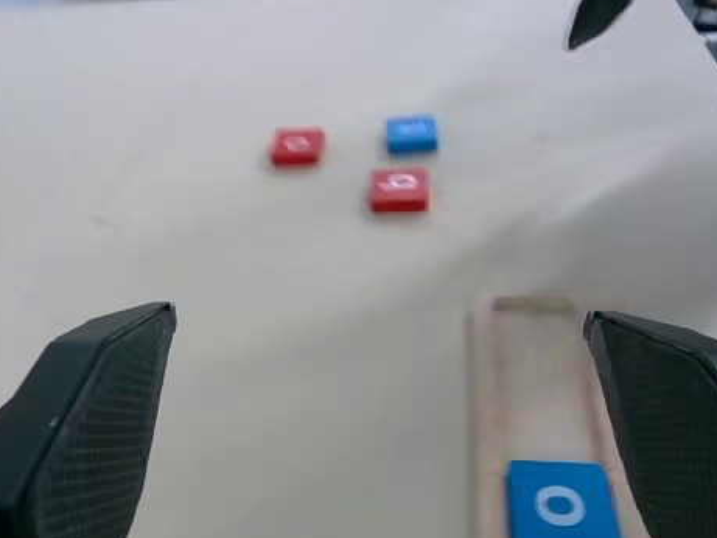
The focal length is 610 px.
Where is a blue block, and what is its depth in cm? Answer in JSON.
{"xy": [563, 518], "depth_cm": 18.6}
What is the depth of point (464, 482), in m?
0.203
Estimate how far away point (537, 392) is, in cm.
22.7
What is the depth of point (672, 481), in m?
0.078
